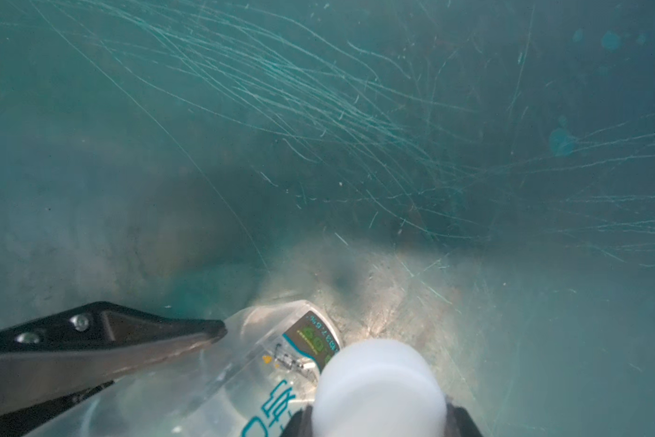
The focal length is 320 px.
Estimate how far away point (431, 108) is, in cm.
16.4
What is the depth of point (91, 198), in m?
0.19
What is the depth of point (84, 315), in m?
0.16
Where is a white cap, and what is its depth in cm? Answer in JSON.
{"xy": [378, 417], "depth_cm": 8.7}
